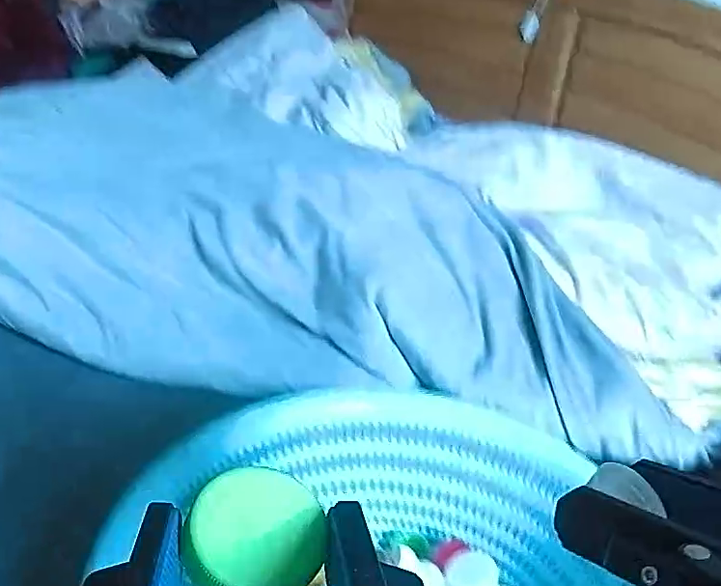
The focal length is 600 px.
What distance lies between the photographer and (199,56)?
1.392 m

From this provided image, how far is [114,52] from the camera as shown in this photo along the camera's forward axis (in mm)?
1522

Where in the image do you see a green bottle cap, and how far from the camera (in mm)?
[253, 538], 106 mm

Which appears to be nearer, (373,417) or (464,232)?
(373,417)

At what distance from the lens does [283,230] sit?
0.671 meters

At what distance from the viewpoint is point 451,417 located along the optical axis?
42.8 centimetres

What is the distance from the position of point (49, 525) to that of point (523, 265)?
53.9 centimetres

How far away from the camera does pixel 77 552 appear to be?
37.0 centimetres

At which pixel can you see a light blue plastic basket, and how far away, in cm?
[439, 454], 42.8 cm

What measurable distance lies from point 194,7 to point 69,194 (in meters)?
0.911

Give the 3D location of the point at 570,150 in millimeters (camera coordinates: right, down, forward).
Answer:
(356, -242, 932)

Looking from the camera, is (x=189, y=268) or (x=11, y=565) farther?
(x=189, y=268)

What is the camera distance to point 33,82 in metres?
1.328

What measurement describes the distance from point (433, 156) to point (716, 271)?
494 mm

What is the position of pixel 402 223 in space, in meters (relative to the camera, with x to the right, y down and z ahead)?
(0.050, -0.082, 0.696)

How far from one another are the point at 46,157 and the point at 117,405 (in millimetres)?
551

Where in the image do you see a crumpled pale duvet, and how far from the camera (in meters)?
[198,232], 0.684 meters

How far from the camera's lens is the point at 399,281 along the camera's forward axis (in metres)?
0.589

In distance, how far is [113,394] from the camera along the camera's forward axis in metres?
0.538

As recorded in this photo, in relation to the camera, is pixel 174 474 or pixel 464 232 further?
pixel 464 232
